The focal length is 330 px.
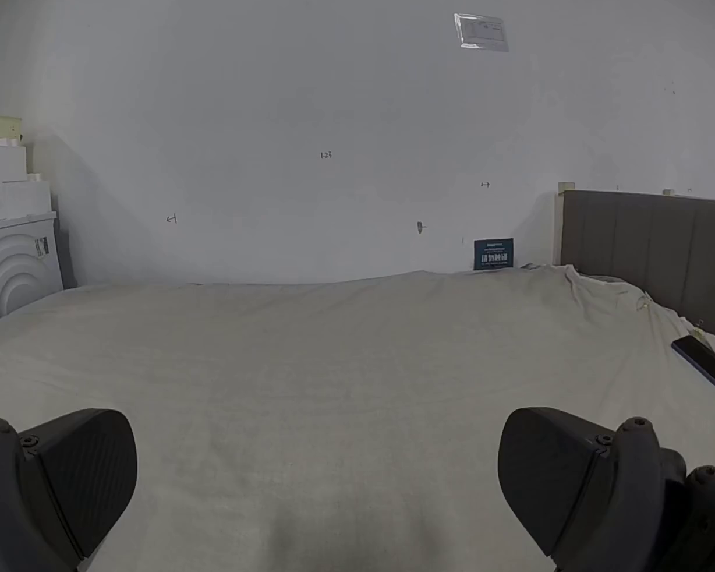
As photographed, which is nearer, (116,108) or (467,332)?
(467,332)

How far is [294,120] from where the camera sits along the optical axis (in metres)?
1.085

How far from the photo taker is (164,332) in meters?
0.710

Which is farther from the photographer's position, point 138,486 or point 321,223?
point 321,223

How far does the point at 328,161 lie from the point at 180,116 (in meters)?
0.631

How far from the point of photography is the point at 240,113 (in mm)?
1064

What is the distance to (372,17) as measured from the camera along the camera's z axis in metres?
0.974

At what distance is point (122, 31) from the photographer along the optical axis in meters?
0.894

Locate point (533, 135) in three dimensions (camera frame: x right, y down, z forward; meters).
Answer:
(0.732, -0.580, 1.130)

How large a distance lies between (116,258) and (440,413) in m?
1.424

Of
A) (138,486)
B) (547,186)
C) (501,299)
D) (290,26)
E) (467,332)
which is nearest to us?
(138,486)

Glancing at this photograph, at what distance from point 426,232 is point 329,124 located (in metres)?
0.540

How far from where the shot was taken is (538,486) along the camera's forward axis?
6.8 cm

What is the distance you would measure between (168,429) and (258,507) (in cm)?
19.6

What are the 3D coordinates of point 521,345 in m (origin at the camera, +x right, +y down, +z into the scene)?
(0.340, 0.127, 0.629)

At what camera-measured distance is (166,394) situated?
0.480 m

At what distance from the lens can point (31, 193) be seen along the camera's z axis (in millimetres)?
889

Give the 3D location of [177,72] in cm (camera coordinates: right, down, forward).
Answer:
(-70.7, -84.6, 99.0)

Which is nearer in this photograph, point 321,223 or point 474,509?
point 474,509

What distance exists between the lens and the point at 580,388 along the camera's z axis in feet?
1.527

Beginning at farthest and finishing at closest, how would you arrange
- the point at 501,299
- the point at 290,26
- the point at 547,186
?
the point at 547,186 > the point at 290,26 > the point at 501,299

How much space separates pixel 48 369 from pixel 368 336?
71.0cm

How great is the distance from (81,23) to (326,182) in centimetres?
153.1
